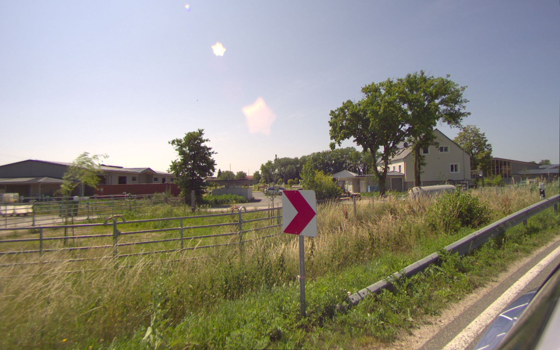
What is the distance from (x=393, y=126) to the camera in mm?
36817

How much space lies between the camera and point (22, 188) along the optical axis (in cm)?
4765

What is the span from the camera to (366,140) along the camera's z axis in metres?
39.0

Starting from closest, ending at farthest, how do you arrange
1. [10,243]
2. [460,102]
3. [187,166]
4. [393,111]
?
[10,243]
[187,166]
[393,111]
[460,102]

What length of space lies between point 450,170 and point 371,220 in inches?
1764

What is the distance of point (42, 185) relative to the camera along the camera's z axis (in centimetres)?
4205

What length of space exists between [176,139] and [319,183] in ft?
56.3

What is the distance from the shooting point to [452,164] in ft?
160

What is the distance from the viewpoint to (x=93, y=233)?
15860 millimetres

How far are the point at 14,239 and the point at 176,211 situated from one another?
28.7 ft

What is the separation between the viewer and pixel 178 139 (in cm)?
3335

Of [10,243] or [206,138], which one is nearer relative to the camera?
[10,243]

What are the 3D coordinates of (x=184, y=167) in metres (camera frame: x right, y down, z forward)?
(-10.88, -0.43, 34.23)

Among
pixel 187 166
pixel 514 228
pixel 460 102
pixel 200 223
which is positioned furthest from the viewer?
pixel 460 102

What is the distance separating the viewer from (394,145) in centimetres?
3820

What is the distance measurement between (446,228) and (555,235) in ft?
8.28

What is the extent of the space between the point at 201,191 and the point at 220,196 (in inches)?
126

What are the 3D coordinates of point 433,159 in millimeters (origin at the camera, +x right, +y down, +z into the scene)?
(26621, -2019, 49023)

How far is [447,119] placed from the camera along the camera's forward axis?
123 ft

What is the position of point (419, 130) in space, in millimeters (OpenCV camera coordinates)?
(18243, -5091, 36924)

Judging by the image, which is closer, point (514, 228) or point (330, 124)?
point (514, 228)

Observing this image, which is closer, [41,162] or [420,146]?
[420,146]

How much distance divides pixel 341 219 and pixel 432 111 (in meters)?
28.9
